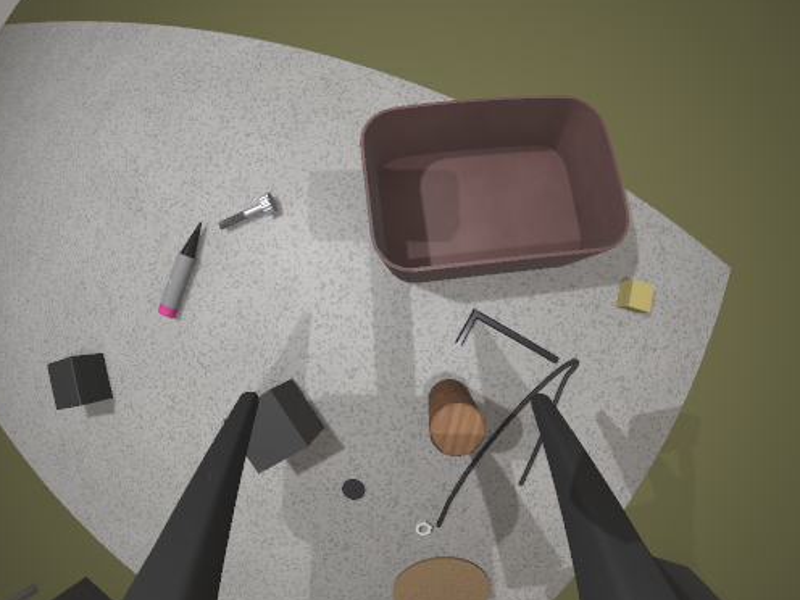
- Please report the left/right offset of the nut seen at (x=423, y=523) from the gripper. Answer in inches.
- Right 1.5 in
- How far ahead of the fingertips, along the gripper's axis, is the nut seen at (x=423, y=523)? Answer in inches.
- 2.2 in
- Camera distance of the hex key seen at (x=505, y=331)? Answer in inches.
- 11.3 in
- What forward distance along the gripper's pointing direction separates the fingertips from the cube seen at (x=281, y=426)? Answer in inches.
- 3.4 in
